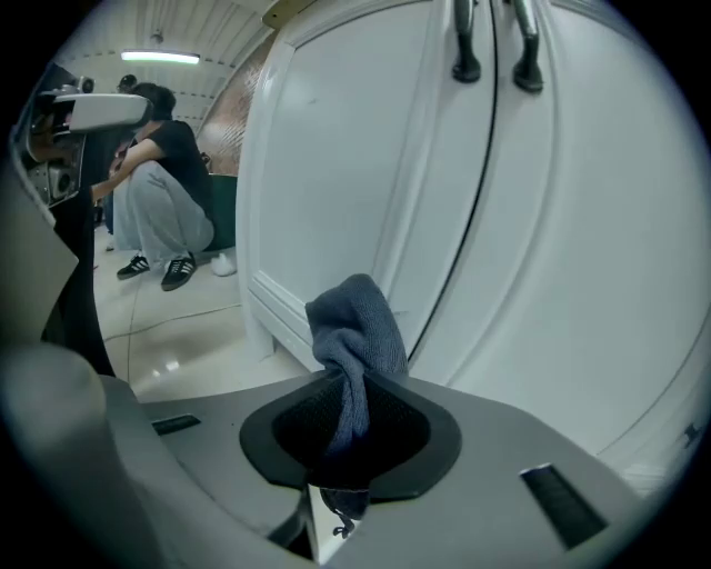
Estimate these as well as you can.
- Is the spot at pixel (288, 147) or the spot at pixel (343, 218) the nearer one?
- That would be the spot at pixel (343, 218).
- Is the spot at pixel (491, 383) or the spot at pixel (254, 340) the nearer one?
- That would be the spot at pixel (491, 383).
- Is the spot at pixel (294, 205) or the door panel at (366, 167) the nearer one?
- That would be the door panel at (366, 167).
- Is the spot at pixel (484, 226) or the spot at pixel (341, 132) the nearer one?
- That would be the spot at pixel (484, 226).
